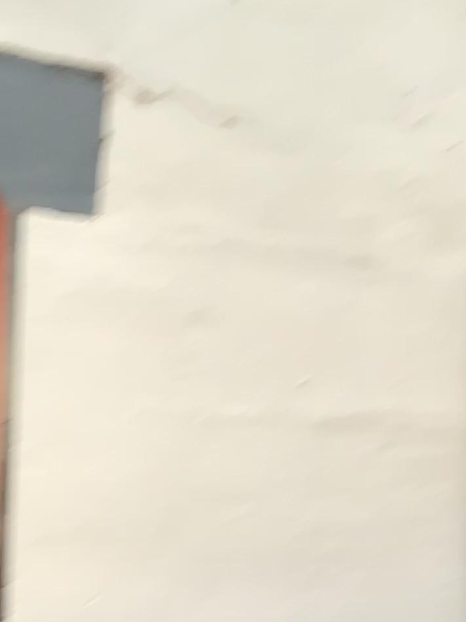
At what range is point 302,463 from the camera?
2.87m

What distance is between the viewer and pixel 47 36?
8.84 ft

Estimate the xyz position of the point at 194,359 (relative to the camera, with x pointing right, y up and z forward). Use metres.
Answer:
(-0.10, -0.13, 2.77)

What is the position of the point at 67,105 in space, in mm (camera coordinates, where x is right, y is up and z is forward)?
(-418, 517, 2715)

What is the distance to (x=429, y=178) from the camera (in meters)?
3.08

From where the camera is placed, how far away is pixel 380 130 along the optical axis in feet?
9.96

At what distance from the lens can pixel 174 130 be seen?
281cm

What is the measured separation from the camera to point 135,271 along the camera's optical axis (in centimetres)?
274

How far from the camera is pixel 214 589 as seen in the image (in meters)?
2.73

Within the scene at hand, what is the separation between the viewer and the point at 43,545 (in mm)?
2562

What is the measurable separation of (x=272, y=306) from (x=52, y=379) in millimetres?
640

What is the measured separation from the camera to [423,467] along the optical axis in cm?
301

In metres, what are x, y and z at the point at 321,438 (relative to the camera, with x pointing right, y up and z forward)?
(0.25, -0.36, 2.89)
